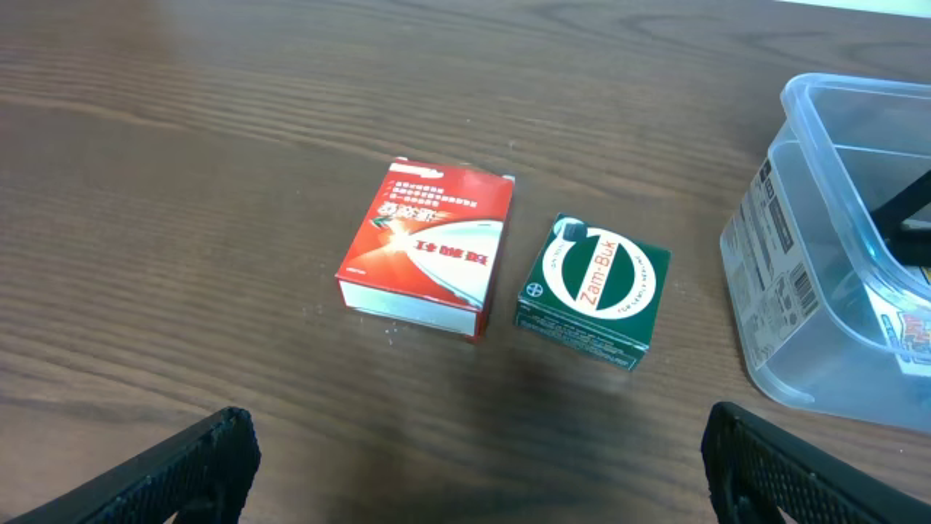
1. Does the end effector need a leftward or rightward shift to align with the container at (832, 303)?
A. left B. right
B
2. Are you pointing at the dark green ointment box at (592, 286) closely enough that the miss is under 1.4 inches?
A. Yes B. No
B
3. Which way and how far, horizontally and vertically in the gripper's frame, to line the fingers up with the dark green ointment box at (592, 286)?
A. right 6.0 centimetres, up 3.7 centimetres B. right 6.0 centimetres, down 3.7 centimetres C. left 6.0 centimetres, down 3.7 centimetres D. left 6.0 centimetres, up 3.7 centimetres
B
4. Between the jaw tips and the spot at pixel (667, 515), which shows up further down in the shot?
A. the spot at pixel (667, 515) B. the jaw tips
A
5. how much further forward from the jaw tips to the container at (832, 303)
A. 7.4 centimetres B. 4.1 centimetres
A
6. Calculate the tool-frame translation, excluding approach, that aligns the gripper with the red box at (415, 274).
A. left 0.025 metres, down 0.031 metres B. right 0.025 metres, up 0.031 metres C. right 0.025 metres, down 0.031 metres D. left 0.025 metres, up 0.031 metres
A
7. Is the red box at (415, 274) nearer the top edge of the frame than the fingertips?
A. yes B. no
A
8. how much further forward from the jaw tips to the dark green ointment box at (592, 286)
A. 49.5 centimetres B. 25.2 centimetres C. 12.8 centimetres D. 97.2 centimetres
C
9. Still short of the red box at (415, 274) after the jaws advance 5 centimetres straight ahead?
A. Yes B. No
A
